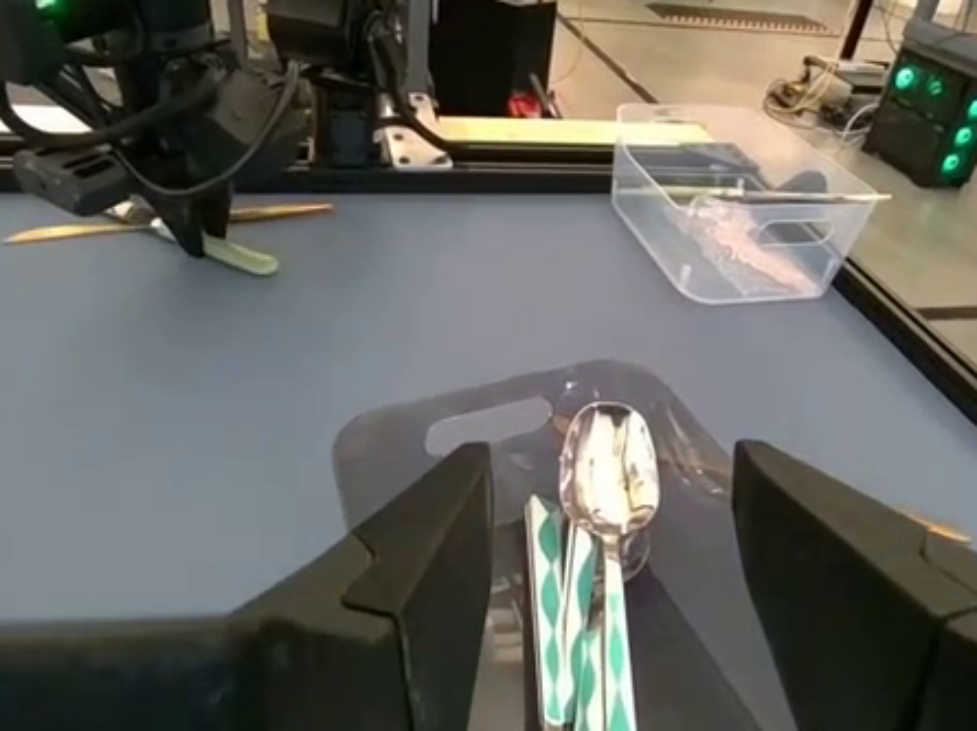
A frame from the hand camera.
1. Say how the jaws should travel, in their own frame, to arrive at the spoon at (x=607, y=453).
1.7 cm right, 8.2 cm down, 16.3 cm forward.
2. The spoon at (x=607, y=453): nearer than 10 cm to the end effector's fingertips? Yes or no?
No.
